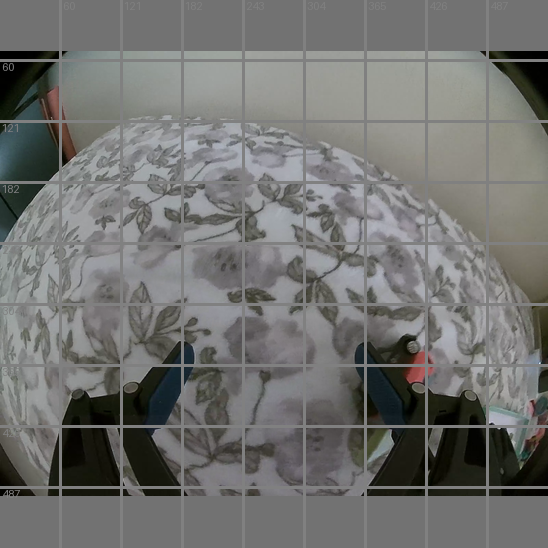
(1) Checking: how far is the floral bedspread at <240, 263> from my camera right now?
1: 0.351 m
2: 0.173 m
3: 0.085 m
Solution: 2
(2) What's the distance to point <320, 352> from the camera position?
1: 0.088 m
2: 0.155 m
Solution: 2
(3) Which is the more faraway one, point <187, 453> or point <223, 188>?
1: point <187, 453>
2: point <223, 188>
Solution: 2
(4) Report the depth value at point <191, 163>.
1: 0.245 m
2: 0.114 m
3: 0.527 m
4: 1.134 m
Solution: 1
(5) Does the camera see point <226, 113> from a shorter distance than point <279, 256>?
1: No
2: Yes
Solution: 1
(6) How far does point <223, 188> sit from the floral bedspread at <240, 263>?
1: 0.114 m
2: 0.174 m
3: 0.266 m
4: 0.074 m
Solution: 1
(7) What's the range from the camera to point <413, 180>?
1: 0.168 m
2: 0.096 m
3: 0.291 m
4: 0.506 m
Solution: 3
